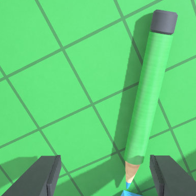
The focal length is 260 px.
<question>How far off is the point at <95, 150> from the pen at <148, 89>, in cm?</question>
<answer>They're about 4.5 centimetres apart.</answer>
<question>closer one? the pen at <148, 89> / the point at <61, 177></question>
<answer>Closer: the pen at <148, 89></answer>
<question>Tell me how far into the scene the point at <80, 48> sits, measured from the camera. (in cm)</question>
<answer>12.0 centimetres from the camera.</answer>
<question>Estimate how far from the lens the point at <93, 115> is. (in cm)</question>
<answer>The depth is 13.1 centimetres.</answer>
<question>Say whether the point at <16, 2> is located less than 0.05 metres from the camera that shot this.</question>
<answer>No</answer>
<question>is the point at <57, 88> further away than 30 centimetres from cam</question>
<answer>No</answer>
